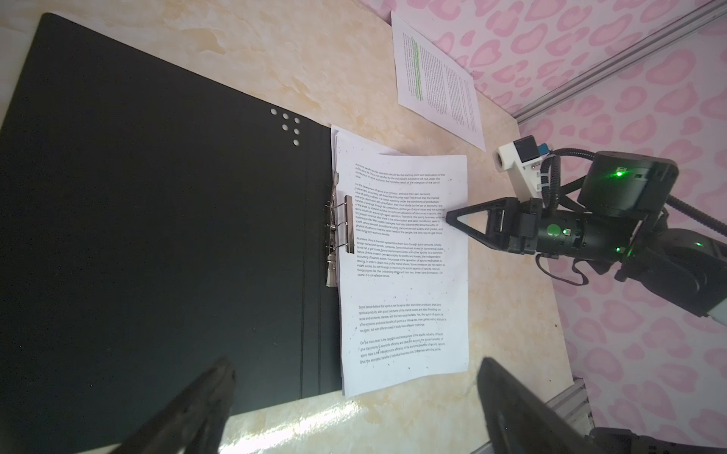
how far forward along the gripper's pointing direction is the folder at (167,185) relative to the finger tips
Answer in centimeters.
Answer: Looking down the gripper's axis, the fingertips are behind the folder at (167,185) by 16.1 cm.
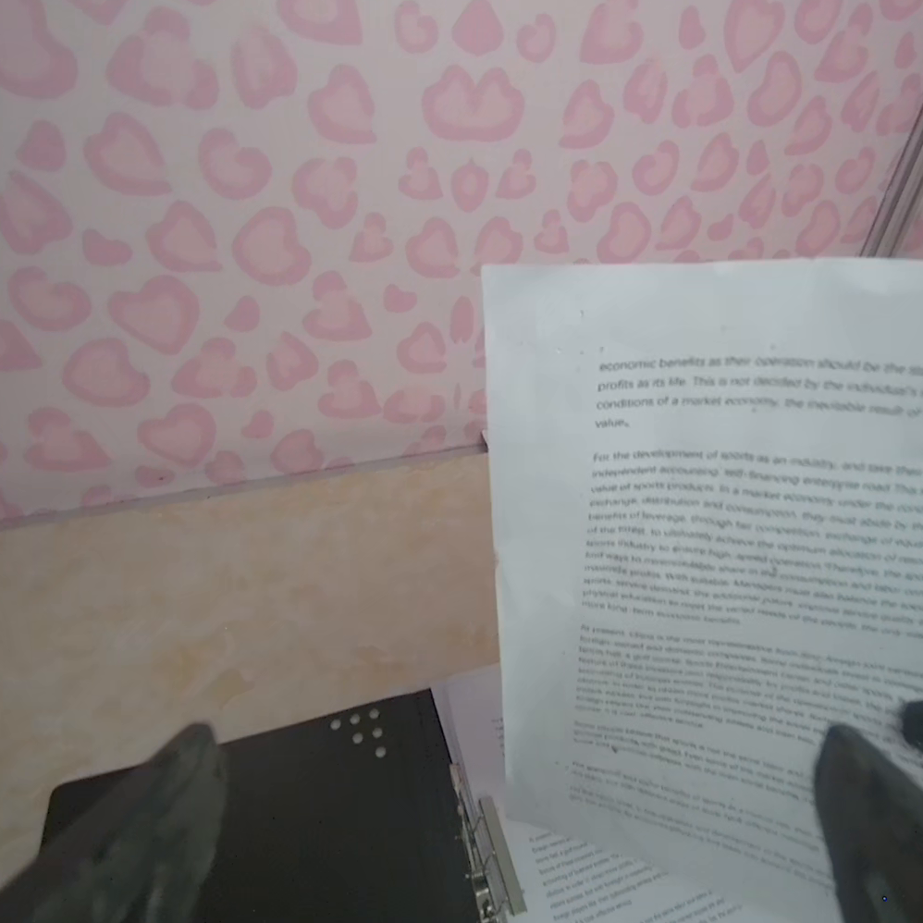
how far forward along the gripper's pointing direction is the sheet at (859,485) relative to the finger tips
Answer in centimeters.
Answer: Looking down the gripper's axis, the fingertips are behind the sheet at (859,485) by 10.3 cm.
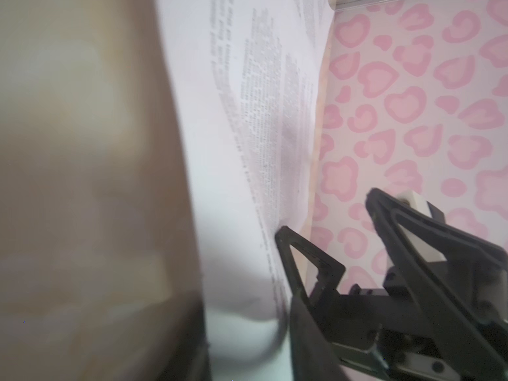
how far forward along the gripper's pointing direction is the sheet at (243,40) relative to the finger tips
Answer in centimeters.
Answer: Looking down the gripper's axis, the fingertips are behind the sheet at (243,40) by 5.7 cm.
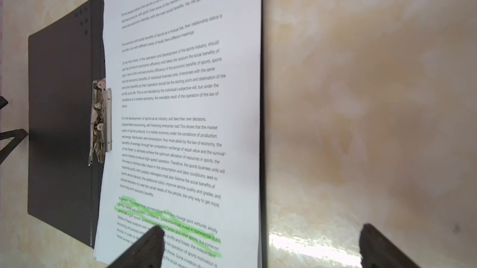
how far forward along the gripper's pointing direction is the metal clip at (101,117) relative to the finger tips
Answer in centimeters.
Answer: Looking down the gripper's axis, the fingertips are behind the metal clip at (101,117) by 16.7 cm.
